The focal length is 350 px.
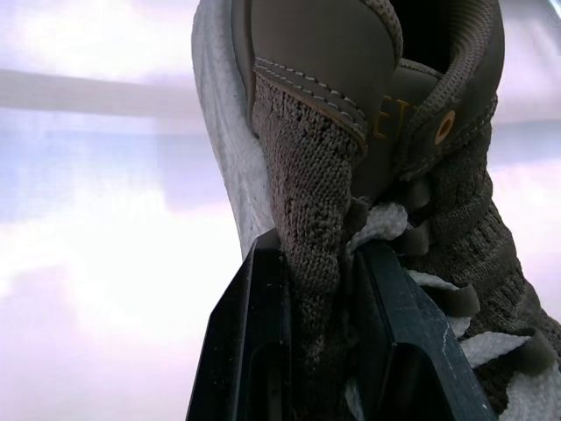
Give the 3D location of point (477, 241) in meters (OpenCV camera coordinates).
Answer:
(0.056, 0.009, 0.098)

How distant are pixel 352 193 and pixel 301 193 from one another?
1.9cm

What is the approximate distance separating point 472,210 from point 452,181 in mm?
12

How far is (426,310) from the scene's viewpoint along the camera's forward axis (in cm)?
6.6

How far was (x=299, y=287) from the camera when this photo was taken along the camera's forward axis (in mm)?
72

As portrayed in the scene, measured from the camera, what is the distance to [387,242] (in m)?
0.092

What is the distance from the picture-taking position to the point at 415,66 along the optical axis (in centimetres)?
7.9

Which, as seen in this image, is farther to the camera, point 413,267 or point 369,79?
point 413,267

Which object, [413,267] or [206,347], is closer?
[206,347]

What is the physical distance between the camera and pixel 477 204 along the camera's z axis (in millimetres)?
96

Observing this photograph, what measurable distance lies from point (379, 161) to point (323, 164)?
0.020 meters

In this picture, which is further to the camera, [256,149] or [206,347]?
[256,149]

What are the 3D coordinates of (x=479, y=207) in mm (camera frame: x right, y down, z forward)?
(56, -1, 97)

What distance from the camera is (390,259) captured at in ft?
0.250

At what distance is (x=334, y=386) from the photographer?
0.242 feet

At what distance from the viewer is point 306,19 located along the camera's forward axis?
71 millimetres

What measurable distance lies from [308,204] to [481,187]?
5.8 cm

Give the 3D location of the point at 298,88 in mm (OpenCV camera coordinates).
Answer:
(3, -25, 72)

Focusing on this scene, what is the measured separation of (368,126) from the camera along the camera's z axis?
0.240 feet

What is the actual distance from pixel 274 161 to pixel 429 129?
3.6 cm
